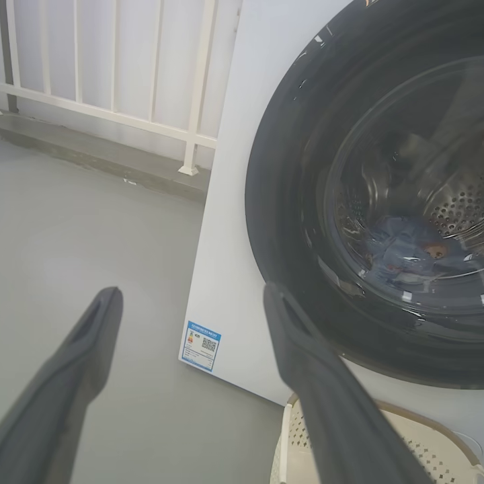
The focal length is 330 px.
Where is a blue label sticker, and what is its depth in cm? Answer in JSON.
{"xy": [203, 344], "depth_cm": 61.4}
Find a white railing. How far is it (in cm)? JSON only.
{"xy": [113, 67], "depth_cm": 125.6}
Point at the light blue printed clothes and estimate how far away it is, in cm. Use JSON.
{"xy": [404, 252], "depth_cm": 47.4}
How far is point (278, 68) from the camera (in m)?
0.367
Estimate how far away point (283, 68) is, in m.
0.365
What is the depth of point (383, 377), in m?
0.499
